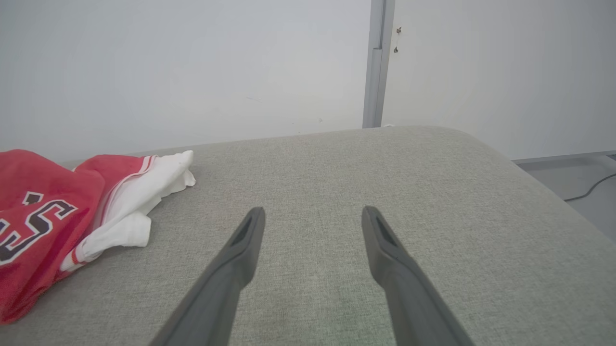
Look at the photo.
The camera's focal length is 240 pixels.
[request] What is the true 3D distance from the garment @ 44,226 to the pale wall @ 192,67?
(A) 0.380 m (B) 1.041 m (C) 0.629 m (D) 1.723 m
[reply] (A)
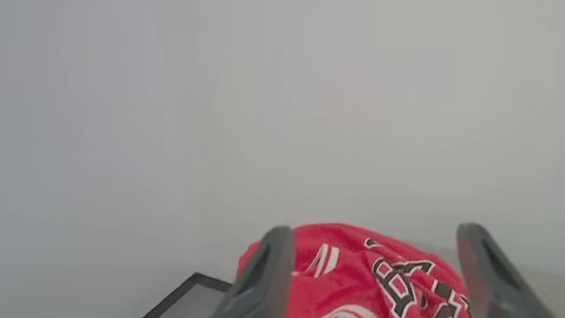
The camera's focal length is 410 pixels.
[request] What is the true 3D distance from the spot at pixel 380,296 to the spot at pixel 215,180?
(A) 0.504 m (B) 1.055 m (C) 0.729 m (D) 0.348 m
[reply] (A)
